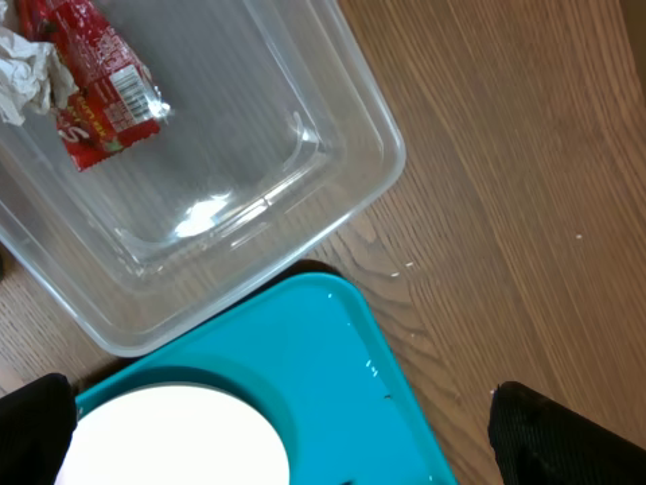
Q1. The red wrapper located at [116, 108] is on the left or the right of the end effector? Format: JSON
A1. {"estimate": "left"}

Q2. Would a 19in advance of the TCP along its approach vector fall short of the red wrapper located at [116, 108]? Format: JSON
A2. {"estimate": false}

